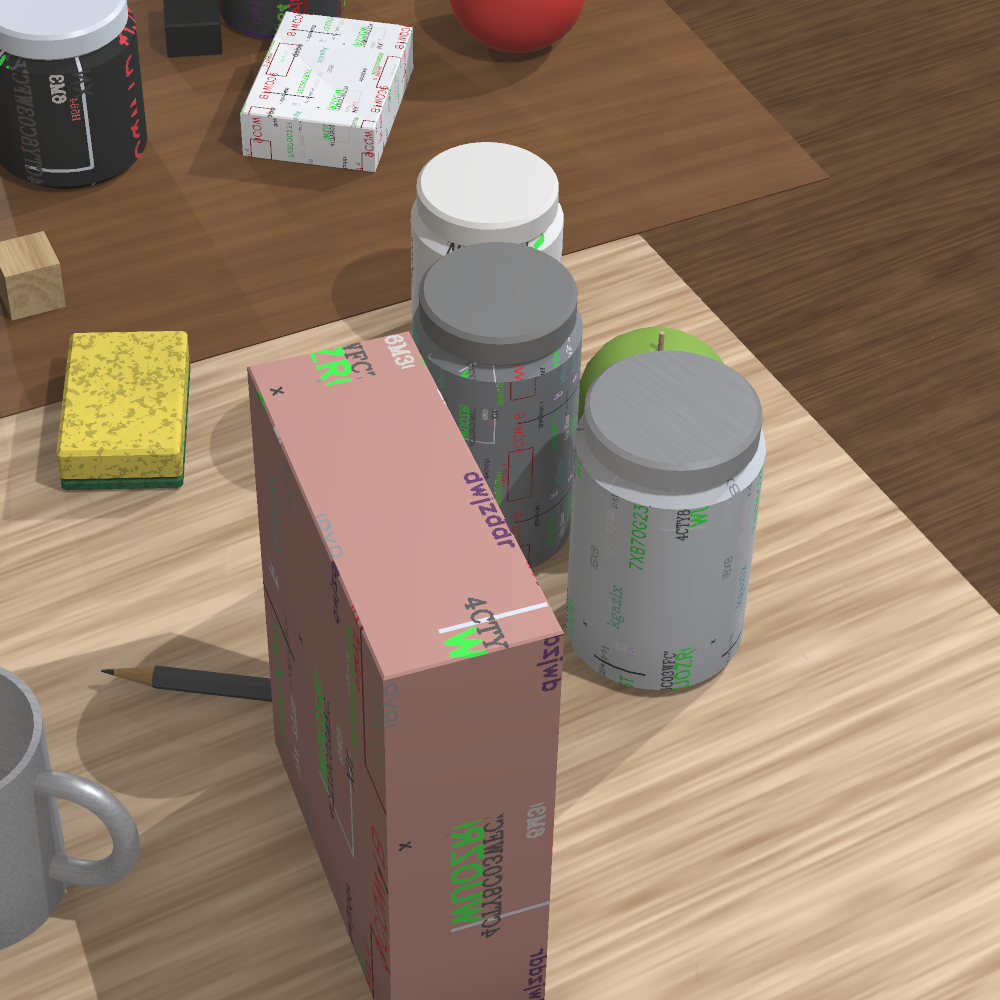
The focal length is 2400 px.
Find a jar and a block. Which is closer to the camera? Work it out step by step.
Jar: pixel (663, 519), depth ≈ 94.4 cm
Block: pixel (30, 276), depth ≈ 117.3 cm
Comparison: 94.4 < 117.3
Closer to the camera: jar
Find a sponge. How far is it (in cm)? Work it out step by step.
Location: (124, 411)
Edges: (61, 410), (187, 410)
Span in the image = 187 − 61 = 126 px
Physical span ≈ 5.8 cm
Distance = focal length × physical span ÷ span in the image = 2400 × 5.8 ÷ 126 = 110.5 cm
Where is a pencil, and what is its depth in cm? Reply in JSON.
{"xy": [198, 681], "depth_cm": 101.0}
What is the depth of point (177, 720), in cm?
100.6
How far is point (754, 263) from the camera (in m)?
2.68
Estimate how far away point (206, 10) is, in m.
1.35
